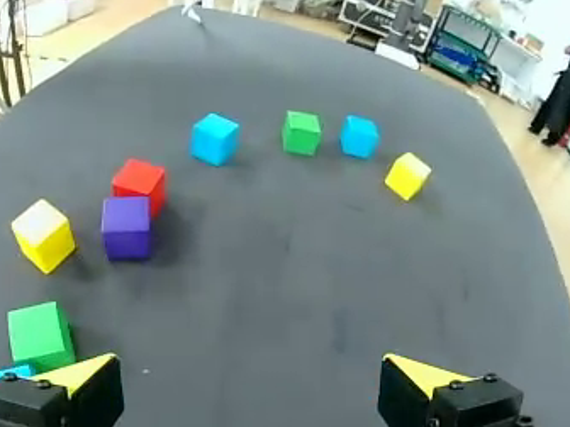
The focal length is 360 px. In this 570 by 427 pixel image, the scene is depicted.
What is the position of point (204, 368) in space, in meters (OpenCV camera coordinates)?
(-0.045, 0.088, 0.187)

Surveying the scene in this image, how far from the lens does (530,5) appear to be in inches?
126.23

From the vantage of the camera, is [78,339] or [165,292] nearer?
[78,339]

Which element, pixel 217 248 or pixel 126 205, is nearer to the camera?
pixel 126 205

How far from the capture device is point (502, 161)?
493mm

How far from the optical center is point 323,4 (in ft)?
12.007

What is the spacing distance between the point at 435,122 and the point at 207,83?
0.335 metres

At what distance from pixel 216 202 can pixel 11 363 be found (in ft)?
0.626

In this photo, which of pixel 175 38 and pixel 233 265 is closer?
pixel 233 265

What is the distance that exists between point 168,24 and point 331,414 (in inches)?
24.31

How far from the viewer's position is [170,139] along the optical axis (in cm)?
31.8

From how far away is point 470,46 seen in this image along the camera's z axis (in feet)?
11.511

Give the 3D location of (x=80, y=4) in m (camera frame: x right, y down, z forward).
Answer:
(-1.755, -1.898, 2.393)

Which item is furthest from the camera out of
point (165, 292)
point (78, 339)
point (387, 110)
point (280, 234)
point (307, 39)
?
point (307, 39)

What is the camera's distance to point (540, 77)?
376.3 cm

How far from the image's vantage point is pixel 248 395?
18.3cm

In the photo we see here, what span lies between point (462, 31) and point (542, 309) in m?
4.406

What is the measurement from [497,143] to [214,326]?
56.6 centimetres

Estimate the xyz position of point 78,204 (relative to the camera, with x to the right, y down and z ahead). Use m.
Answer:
(-0.156, -0.009, 0.242)

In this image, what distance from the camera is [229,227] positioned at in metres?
0.265

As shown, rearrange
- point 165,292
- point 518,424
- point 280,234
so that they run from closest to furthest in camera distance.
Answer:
point 518,424 < point 165,292 < point 280,234

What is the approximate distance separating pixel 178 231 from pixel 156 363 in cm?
10.0

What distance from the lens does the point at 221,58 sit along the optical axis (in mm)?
471
